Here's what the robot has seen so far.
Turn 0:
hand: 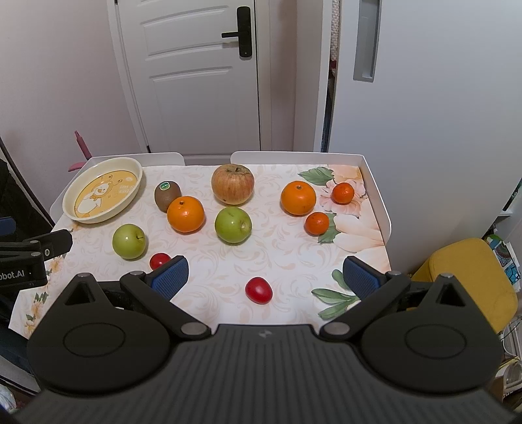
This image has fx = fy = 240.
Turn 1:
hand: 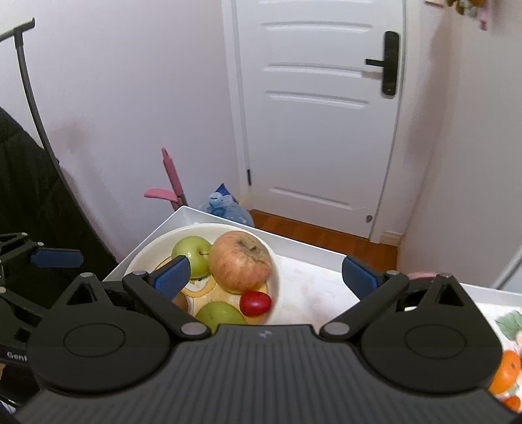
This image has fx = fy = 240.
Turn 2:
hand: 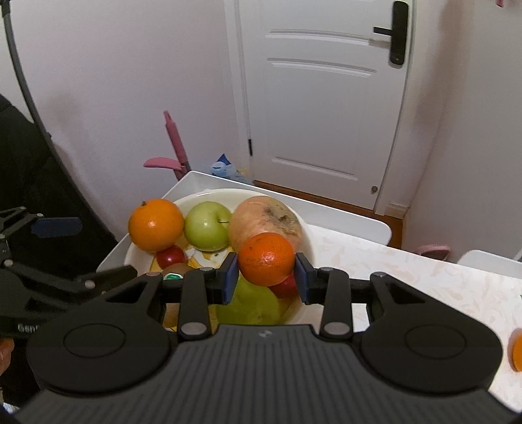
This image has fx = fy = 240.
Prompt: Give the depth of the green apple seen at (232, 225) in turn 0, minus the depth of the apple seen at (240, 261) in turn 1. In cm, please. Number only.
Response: 10

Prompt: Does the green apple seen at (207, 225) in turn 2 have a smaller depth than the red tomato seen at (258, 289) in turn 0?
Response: yes

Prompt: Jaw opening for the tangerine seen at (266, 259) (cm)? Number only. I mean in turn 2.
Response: 3

